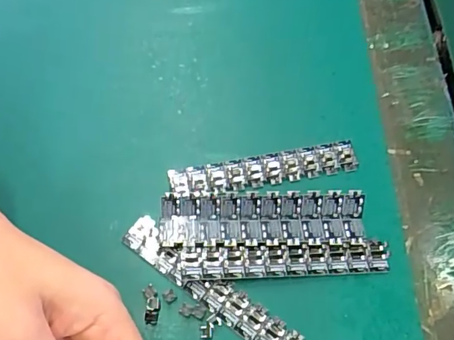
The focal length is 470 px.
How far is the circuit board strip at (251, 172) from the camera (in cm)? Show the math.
Opposite edges: (168, 186), (355, 155)
Real size ~ 10.9 cm
Size in pixels = sqrt((355 - 168)**2 + (186 - 155)**2) = 190 px
Depth = focal length * real size / size in pixels = 470 * 10.9 / 190 = 27.0 cm
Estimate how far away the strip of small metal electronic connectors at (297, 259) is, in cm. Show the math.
Opposite edges: (178, 261), (388, 257)
Real size ~ 11.1 cm
Size in pixels = sqrt((388 - 178)**2 + (261 - 257)**2) = 210 px
Depth = focal length * real size / size in pixels = 470 * 11.1 / 210 = 24.8 cm
